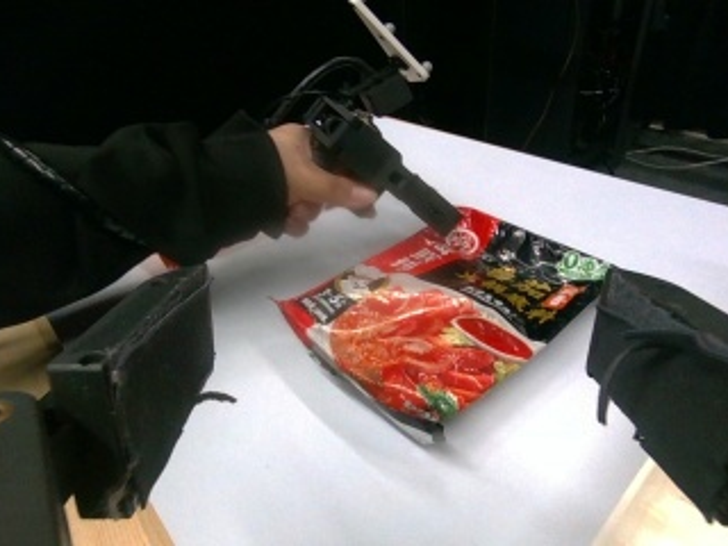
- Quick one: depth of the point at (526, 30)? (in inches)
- 57.1 inches
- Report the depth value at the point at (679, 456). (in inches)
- 3.1 inches
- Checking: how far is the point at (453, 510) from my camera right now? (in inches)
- 9.7 inches
